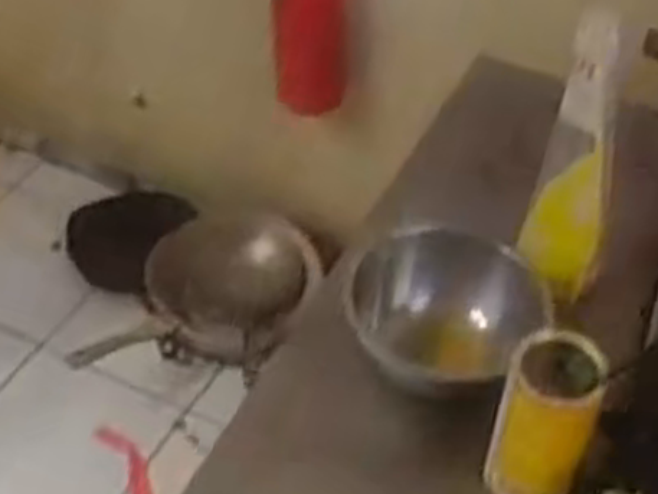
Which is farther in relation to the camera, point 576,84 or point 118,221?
point 118,221

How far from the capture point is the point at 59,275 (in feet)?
7.569

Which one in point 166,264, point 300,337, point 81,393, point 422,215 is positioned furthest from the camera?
point 166,264

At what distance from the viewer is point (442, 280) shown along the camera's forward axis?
1.011 m

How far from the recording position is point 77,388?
2.011 meters

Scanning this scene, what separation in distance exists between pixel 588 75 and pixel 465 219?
372 millimetres

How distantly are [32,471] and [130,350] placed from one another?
10.74 inches

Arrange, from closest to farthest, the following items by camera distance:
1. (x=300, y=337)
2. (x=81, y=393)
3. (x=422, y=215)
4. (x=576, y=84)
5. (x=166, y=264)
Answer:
(x=576, y=84)
(x=300, y=337)
(x=422, y=215)
(x=81, y=393)
(x=166, y=264)

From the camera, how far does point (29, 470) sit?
6.296 ft

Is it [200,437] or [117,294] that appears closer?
[200,437]

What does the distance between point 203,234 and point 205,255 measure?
4.2 centimetres

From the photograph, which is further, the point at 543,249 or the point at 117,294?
the point at 117,294

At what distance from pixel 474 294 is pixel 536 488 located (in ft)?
0.647

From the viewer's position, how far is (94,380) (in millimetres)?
2022

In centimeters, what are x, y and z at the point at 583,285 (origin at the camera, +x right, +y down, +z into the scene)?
(24.9, 3.8, 109.3)

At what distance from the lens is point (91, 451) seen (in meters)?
1.968

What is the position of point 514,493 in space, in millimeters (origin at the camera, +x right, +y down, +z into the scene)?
(149, 198, 903)

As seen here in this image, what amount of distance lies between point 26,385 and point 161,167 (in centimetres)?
88.6

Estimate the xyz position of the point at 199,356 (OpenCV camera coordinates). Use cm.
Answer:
(-23.3, 19.8, 207.9)

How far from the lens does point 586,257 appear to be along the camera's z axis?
3.518ft

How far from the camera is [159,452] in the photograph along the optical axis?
6.566 ft

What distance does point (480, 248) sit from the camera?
3.331 feet

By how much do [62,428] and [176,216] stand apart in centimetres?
51.8
